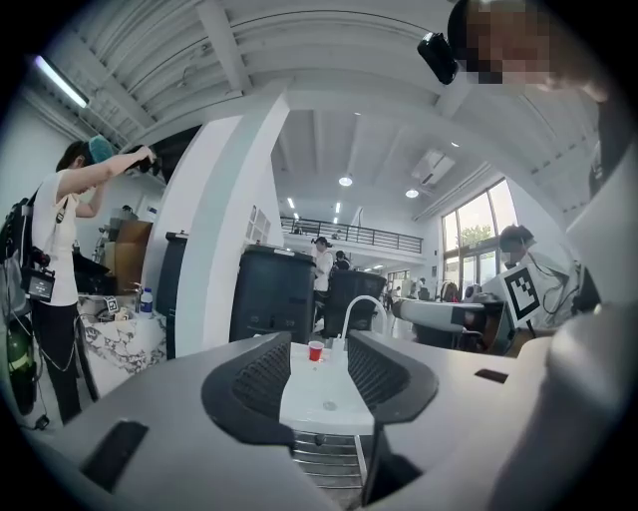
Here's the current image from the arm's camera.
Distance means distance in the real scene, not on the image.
Input: how far apart the spot at pixel (350,178) and the spot at pixel (434,268)
Output: approximately 4.9 meters
Input: Out of the spot at pixel (434,268) and the spot at pixel (238,223), which is closer in?
Output: the spot at pixel (238,223)
Input: Say the depth of the spot at pixel (397,161).
Output: approximately 4.5 meters
